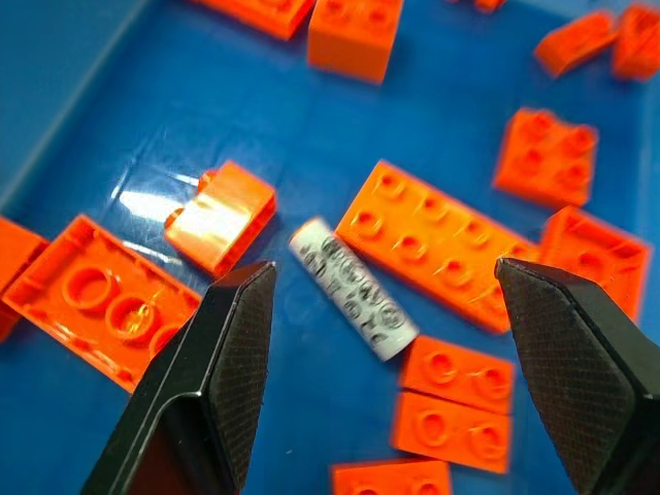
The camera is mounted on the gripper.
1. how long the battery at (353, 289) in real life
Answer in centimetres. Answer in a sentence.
Physically, the battery at (353, 289) is about 4.7 centimetres in length.
